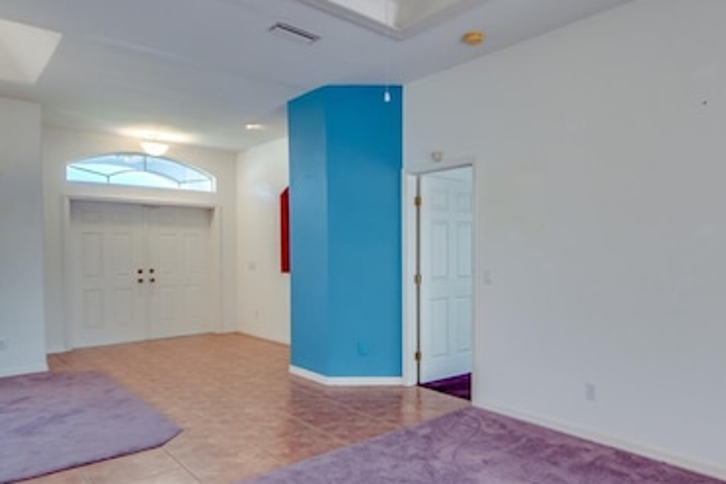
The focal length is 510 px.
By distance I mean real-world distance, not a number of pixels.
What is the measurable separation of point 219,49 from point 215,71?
1.91ft

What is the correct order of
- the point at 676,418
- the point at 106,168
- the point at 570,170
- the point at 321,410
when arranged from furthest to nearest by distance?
the point at 106,168, the point at 321,410, the point at 570,170, the point at 676,418

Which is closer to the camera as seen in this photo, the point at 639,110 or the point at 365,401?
the point at 639,110

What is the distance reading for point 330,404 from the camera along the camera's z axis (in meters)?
4.51

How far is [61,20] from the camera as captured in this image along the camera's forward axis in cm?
406

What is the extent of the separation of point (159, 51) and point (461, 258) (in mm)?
3245

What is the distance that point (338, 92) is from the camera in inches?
206

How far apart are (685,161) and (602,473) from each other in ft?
6.45

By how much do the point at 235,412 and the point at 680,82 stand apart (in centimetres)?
408

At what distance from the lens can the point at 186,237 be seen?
28.6 ft

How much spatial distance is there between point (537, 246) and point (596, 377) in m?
1.05

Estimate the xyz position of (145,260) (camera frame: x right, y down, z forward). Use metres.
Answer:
(-3.16, 0.31, 8.34)

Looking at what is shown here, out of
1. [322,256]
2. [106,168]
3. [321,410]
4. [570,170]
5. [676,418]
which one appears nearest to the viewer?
[676,418]

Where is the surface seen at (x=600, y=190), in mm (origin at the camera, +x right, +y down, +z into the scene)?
(1654, -356, 3363)

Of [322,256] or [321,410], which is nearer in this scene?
[321,410]

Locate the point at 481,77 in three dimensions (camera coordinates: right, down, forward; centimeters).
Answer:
(102, -137, 426)

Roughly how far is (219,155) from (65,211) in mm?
2245

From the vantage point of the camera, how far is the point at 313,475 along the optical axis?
3080mm

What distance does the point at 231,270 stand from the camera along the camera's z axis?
8.85 m

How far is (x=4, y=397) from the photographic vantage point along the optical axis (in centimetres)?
518

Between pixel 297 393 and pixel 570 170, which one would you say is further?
pixel 297 393

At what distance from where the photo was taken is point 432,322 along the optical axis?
5075mm

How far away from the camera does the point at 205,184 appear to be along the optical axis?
343 inches
